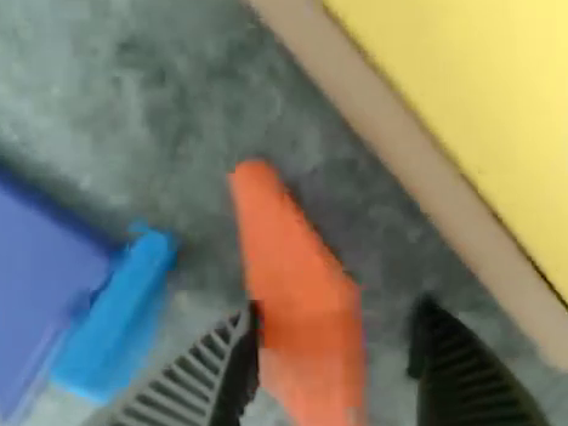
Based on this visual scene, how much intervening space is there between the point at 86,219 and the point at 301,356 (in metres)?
0.055

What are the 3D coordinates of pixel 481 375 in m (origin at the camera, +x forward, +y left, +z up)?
(0.095, -0.035, -0.029)

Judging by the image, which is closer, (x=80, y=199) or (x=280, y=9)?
(x=280, y=9)

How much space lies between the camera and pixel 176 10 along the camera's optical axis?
108 millimetres

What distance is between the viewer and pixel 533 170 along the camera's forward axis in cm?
10.2

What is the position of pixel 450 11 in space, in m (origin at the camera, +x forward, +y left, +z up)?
(0.095, -0.029, 0.035)

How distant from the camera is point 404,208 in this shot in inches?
4.54

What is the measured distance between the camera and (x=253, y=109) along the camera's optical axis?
112 mm

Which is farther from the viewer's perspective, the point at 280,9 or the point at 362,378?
the point at 362,378

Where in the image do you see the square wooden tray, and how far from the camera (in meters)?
[420, 183], 0.105 meters

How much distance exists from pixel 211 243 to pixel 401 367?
0.052 meters

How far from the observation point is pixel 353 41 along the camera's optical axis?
3.92 inches

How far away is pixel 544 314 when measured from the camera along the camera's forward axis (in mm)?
111

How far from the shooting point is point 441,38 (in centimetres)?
9.7

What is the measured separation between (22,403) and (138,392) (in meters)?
0.046

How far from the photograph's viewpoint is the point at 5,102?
11.6cm

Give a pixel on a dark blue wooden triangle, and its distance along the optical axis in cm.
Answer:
(7,268), 11.6 cm

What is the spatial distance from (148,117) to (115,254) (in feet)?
0.097
